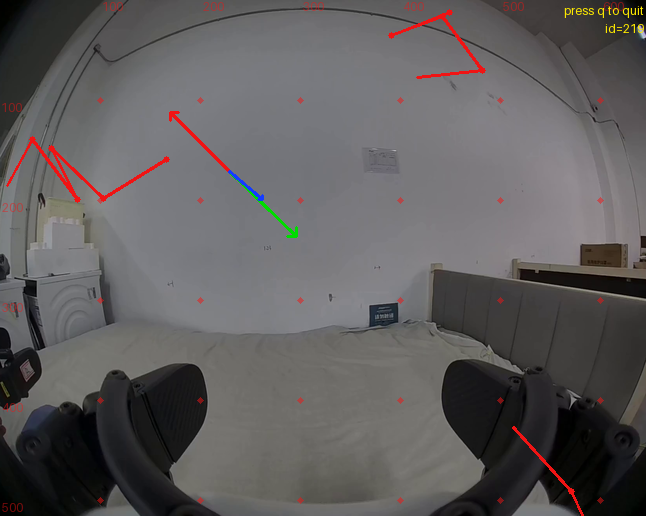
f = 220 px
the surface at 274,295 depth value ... 1.21 m
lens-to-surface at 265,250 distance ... 1.20 m
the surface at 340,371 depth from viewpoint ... 0.72 m
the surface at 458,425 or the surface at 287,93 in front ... The surface at 458,425
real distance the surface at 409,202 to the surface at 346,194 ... 0.39 m
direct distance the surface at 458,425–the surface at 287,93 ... 1.62 m
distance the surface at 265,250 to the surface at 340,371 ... 0.76 m
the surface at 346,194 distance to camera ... 1.22 m
